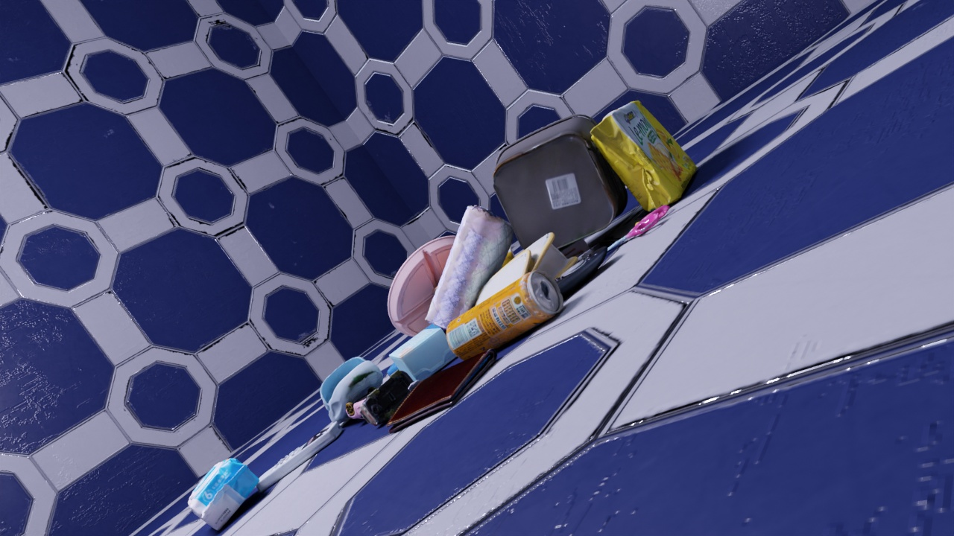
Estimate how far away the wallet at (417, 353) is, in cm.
123.1
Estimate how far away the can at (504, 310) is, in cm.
80.8
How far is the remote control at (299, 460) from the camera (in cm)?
106.1
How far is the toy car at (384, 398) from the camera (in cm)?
89.9
